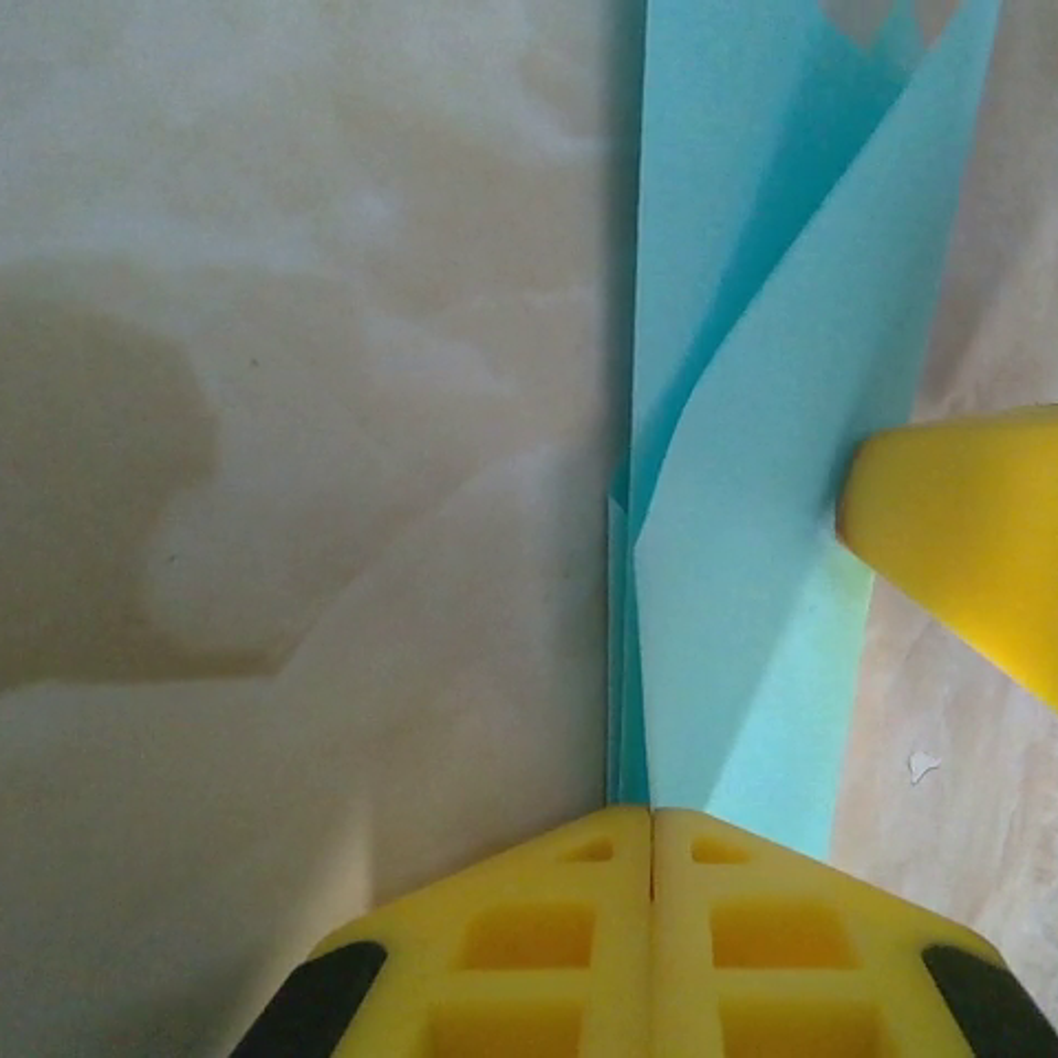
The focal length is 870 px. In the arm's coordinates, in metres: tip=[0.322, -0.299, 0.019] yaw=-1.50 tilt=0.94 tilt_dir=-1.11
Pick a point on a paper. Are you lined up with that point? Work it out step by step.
Paper: pixel (799, 159)
Spot straight below the gripper: (608, 835)
Offset right in the image ≈ 0.027 m
Offset up in the image ≈ 0.077 m
Image right, in the arm's axes = (cos(yaw), sin(yaw)) = (cos(-1.50), sin(-1.50)) = (0.071, -0.997)
Image up, in the arm's axes = (-sin(yaw), cos(yaw)) = (0.997, 0.071)
Move = offset right × image right + offset up × image up = 0.027 × (0.071, -0.997) + 0.077 × (0.997, 0.071) = (0.079, -0.021) m
Goal = tip + move = (0.322, -0.299) + (0.079, -0.021) = (0.401, -0.320) m
Length of the move = √(0.079² + (-0.021)²) = 0.082 m
Lined up (within 0.02 m)? 0.082 ≥ 0.02, so no
